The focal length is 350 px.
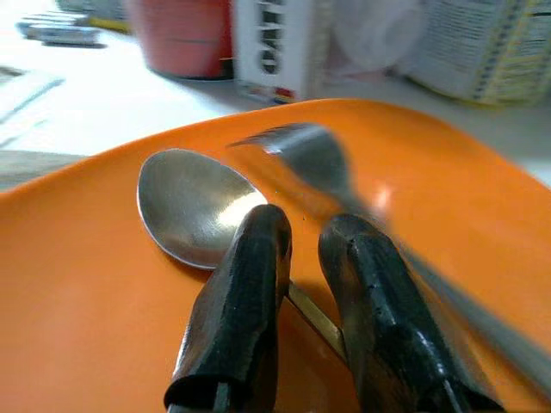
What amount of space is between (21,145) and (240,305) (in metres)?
0.154

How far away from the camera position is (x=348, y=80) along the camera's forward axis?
0.237 meters

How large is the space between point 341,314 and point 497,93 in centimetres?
20.6

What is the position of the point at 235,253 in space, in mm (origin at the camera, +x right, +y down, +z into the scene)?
(-8, 11, 73)

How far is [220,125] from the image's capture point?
0.520 feet

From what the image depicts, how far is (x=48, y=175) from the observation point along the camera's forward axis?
131 mm

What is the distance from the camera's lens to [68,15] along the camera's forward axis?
301 millimetres

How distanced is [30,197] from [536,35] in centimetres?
26.3

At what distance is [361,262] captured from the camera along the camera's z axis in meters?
0.071

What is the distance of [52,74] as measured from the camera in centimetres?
22.7

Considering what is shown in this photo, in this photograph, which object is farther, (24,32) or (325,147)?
(24,32)

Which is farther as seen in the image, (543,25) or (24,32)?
(24,32)

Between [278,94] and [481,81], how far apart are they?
12.4cm

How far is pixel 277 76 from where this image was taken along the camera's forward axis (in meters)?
0.194

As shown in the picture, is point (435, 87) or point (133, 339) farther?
point (435, 87)

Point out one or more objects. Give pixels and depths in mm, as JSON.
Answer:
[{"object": "shiny metal spoon", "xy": [190, 202], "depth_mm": 127}, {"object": "metal fork", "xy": [314, 155], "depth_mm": 143}]

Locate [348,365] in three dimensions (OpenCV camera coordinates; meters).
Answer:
(0.016, 0.036, 0.075)

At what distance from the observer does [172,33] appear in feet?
0.702
